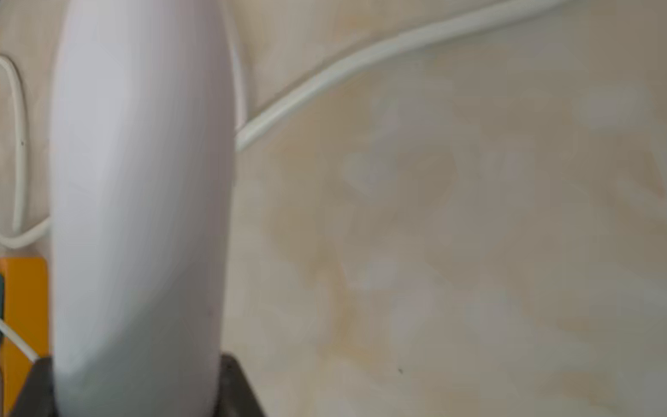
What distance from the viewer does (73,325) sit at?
6.4 centimetres

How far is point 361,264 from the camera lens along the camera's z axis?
250mm

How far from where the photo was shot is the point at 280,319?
266mm

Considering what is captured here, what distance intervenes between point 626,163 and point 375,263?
84mm

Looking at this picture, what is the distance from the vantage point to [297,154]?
26.4 centimetres

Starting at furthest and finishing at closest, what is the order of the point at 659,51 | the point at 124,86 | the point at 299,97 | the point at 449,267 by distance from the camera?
the point at 299,97 → the point at 449,267 → the point at 659,51 → the point at 124,86

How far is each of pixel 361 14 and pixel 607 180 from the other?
10.0cm

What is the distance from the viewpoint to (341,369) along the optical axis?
25.2 centimetres

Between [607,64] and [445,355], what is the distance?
103mm

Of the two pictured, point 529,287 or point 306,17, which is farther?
point 306,17

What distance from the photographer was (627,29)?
210 mm

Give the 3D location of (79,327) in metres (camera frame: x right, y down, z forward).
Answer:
(-0.028, 0.013, 0.064)

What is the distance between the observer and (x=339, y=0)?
256 millimetres

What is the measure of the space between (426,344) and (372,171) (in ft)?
0.193

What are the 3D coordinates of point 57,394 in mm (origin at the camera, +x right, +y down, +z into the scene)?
(-33, 22, 70)

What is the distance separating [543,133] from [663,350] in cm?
6.2

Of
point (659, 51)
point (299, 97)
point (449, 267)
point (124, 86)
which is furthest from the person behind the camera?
point (299, 97)

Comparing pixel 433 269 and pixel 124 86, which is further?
pixel 433 269

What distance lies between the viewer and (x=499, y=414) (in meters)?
0.227

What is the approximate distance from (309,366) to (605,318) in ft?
0.333

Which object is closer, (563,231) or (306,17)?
(563,231)

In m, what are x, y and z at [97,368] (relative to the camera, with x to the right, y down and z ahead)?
(-0.027, 0.017, 0.065)

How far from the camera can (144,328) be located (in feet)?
0.212
